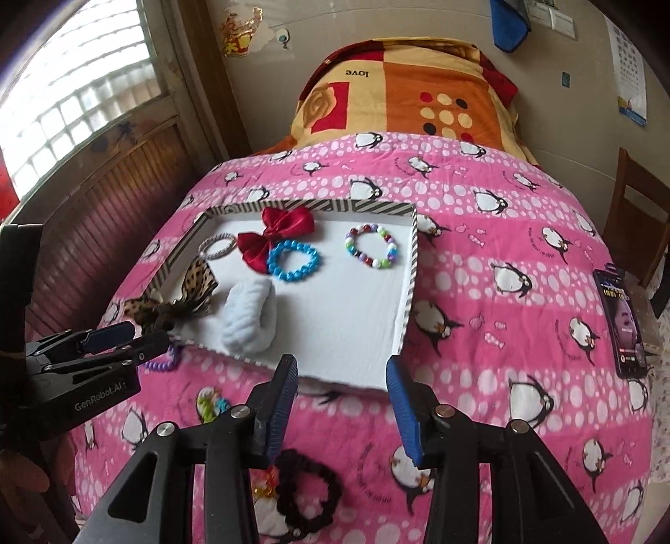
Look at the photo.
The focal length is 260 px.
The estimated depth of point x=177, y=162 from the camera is 22 in.
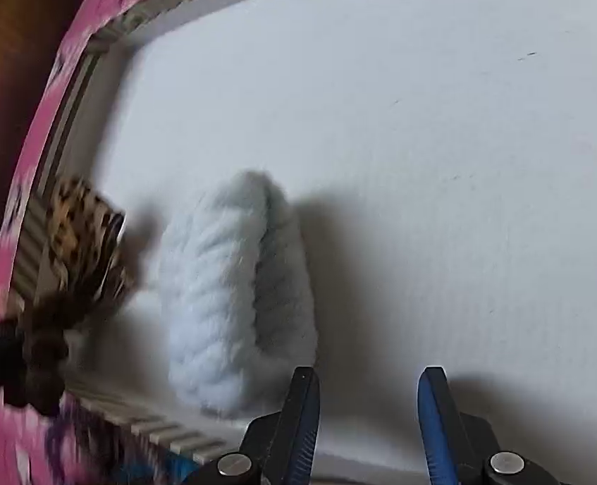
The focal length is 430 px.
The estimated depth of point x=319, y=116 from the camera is 7 in.
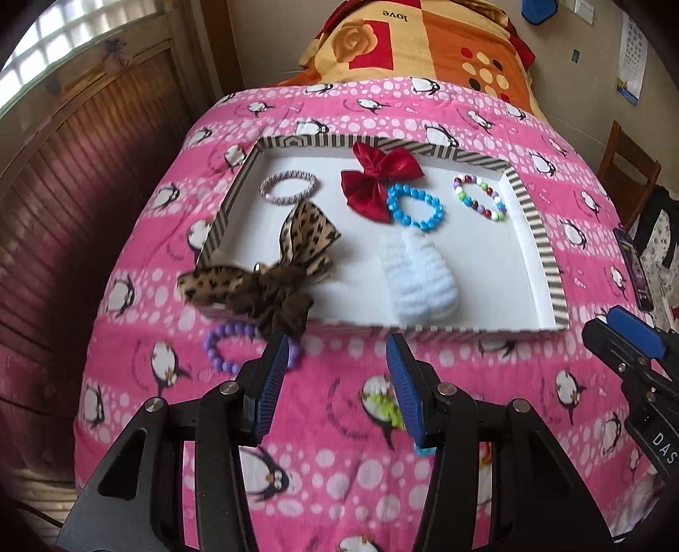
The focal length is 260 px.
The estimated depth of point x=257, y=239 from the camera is 10 in.
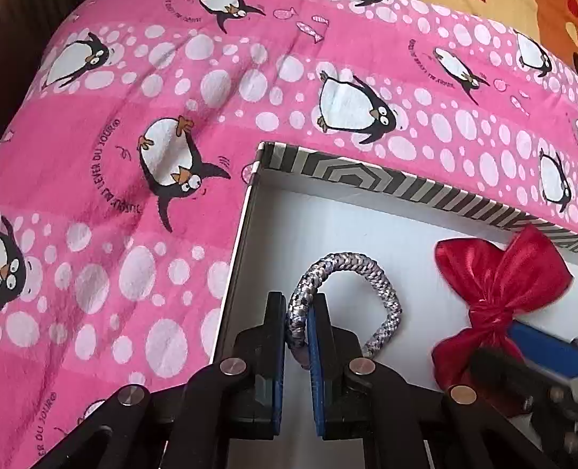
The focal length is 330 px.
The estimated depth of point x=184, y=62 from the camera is 7 in.
